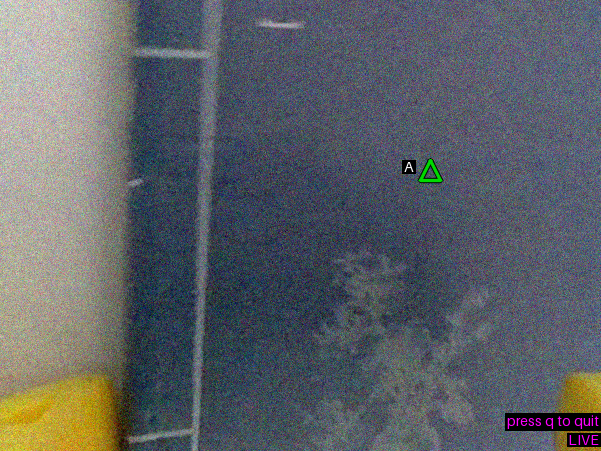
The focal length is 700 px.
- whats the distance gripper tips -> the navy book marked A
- 0.035 m
